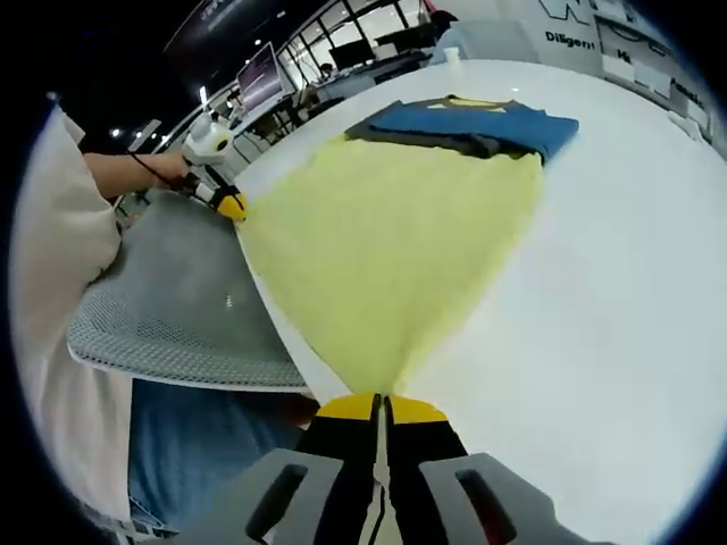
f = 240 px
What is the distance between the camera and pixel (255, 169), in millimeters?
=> 528
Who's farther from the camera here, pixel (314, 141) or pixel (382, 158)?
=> pixel (314, 141)
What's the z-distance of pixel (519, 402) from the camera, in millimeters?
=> 93
